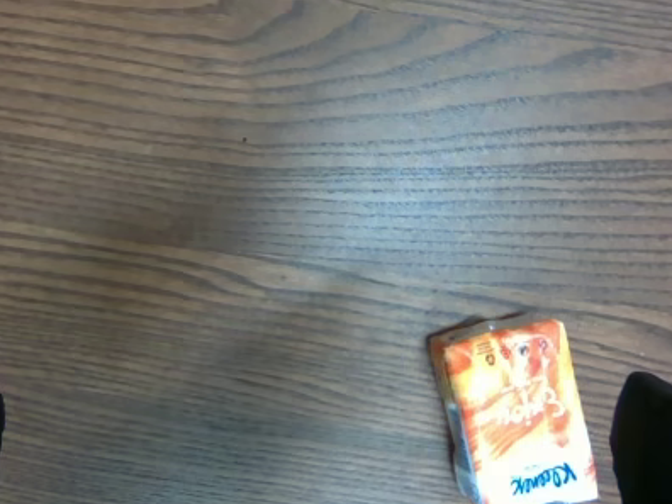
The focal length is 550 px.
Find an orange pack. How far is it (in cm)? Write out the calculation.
Pixel: (504, 372)
Opposite edges: (452, 429), (580, 403)
Span in the image = sqrt((580 - 452)**2 + (429 - 403)**2) = 131 px
Real span ~ 5.2 cm
Distance = focal length * real span / span in the image = 550 * 5.2 / 131 = 21.8 cm
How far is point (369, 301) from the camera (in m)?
0.252
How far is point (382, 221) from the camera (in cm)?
25.3
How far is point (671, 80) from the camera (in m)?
0.256
